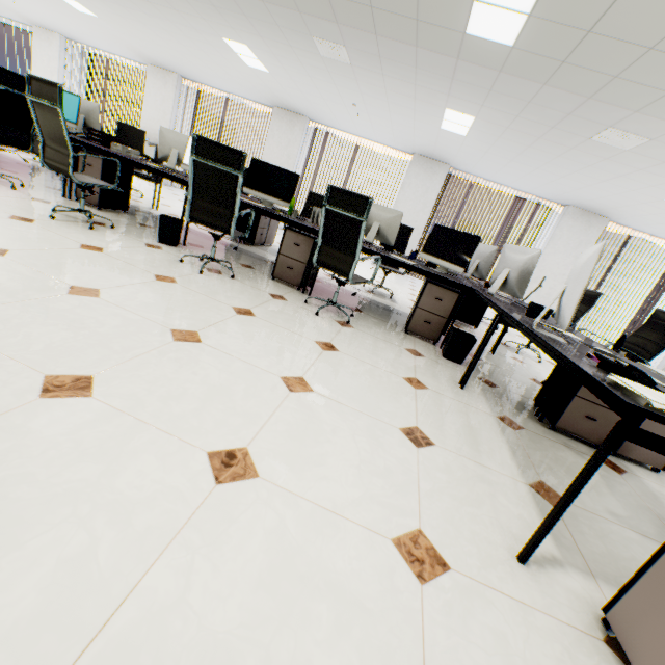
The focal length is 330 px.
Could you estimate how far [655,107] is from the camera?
3410mm

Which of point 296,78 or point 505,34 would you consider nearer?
point 505,34

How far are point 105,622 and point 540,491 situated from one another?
6.39ft

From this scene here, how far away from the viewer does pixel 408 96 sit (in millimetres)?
5281

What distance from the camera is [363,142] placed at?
31.0ft

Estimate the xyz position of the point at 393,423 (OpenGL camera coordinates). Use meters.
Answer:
(0.35, -0.53, -1.93)

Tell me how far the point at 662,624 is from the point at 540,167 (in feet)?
23.9

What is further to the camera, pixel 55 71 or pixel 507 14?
pixel 55 71

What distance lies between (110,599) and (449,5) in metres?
4.56

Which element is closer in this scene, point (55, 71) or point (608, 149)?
point (608, 149)

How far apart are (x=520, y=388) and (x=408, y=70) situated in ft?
14.2

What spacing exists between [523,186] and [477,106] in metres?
4.04

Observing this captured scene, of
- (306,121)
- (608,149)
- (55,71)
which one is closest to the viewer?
(608,149)

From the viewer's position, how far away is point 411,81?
4762 mm

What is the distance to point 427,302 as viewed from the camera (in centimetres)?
367

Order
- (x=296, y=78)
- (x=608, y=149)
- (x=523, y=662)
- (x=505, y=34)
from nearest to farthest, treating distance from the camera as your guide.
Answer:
(x=523, y=662) → (x=505, y=34) → (x=608, y=149) → (x=296, y=78)

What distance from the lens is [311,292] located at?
3896 mm

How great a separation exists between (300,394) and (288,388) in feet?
0.27

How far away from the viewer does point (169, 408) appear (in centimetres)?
142

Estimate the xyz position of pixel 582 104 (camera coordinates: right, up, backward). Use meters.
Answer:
(2.87, 2.62, -3.81)

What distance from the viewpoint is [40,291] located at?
1949 millimetres

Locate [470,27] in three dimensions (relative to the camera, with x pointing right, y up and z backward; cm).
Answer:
(134, 296, -323)

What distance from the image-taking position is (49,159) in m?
3.20
